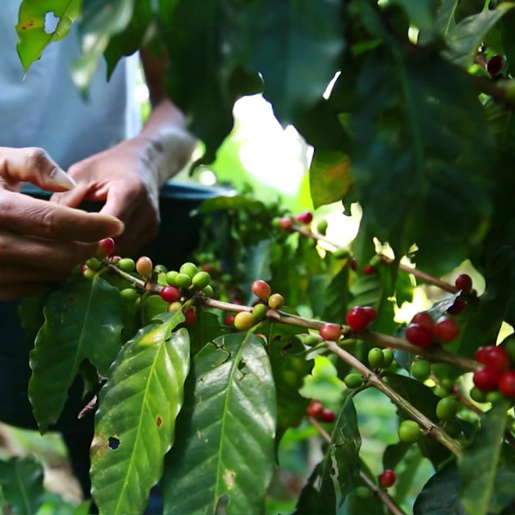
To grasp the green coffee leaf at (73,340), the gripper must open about 65 mm.
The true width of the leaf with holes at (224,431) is 72 mm.
